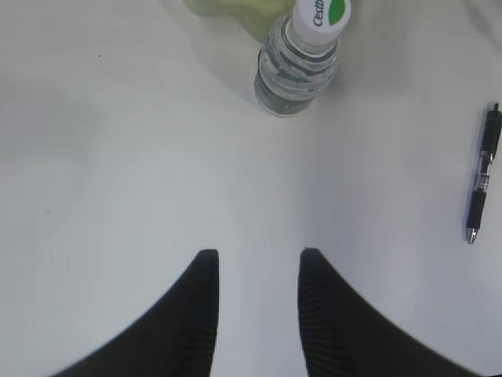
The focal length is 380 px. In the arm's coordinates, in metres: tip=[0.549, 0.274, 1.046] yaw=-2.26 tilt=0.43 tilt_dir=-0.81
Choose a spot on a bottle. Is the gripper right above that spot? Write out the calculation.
Bottle: at (301, 55)
Spot straight below the gripper: (240, 225)
Offset right in the picture ≈ 0.035 m
Offset up in the picture ≈ 0.122 m
Picture right, in the arm's axes = (cos(yaw), sin(yaw)) = (cos(-2.26), sin(-2.26)) = (-0.636, -0.772)
Picture up, in the arm's axes = (-sin(yaw), cos(yaw)) = (0.772, -0.636)
Move = offset right × picture right + offset up × picture up = 0.035 × (-0.636, -0.772) + 0.122 × (0.772, -0.636) = (0.072, -0.105) m
Goal = tip + move = (0.549, 0.274) + (0.072, -0.105) = (0.621, 0.169) m
Length of the move = √(0.072² + (-0.105)²) = 0.127 m
Lined up (within 0.02 m)? 0.127 ≥ 0.02, so no
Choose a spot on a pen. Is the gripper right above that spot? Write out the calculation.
Pen: at (482, 177)
Spot straight below the gripper: (240, 225)
Offset right in the picture ≈ 0.249 m
Offset up in the picture ≈ 0.053 m
Picture right, in the arm's axes = (cos(yaw), sin(yaw)) = (cos(-2.26), sin(-2.26)) = (-0.636, -0.772)
Picture up, in the arm's axes = (-sin(yaw), cos(yaw)) = (0.772, -0.636)
Move = offset right × picture right + offset up × picture up = 0.249 × (-0.636, -0.772) + 0.053 × (0.772, -0.636) = (-0.117, -0.226) m
Goal = tip + move = (0.549, 0.274) + (-0.117, -0.226) = (0.432, 0.048) m
Length of the move = √((-0.117)² + (-0.226)²) = 0.254 m
Lined up (within 0.02 m)? 0.254 ≥ 0.02, so no
